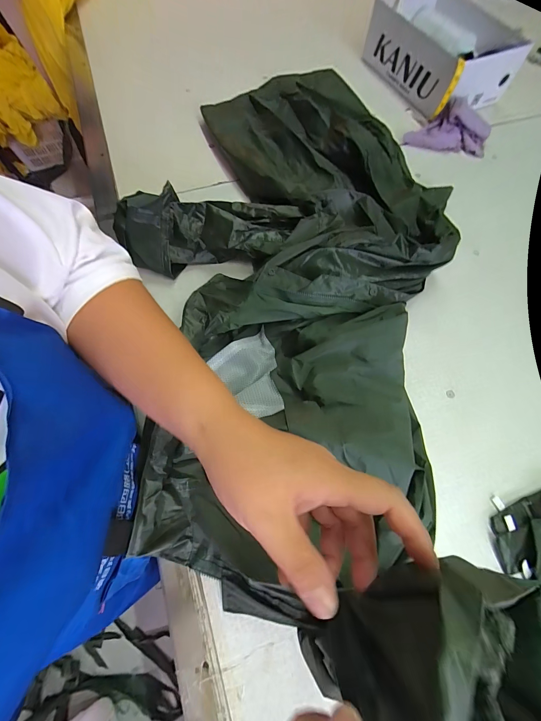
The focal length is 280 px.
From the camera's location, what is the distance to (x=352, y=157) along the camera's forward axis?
652 millimetres

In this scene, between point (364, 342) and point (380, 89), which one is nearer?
point (364, 342)

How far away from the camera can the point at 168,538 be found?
36.7cm

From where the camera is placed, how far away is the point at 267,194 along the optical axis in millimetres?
616

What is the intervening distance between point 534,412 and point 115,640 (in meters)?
1.47

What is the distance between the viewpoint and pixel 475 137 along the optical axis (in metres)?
0.76

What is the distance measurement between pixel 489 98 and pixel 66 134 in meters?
1.94

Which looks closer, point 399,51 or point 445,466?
point 445,466

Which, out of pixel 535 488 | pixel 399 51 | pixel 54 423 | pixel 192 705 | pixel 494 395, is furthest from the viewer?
pixel 399 51

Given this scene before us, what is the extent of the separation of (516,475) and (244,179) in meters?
0.75

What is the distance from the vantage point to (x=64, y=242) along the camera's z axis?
219mm

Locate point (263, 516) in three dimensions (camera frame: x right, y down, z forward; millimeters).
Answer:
(-4, 80, 146)

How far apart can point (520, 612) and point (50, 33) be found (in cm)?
146.5

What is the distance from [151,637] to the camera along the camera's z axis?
1.03 m

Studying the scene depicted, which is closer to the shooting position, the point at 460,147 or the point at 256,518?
the point at 256,518

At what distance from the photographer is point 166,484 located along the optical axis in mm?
399

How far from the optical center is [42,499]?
0.511 feet

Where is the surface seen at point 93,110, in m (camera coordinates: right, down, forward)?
(-0.506, -0.719, 0.814)

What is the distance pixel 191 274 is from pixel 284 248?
0.620 ft

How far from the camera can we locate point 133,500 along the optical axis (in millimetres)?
327

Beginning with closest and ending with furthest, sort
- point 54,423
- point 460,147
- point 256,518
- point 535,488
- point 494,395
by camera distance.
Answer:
point 256,518 < point 54,423 < point 535,488 < point 494,395 < point 460,147

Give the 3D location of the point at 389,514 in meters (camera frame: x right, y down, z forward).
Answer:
(0.067, 0.086, 0.159)

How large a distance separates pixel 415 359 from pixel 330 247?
0.25 meters
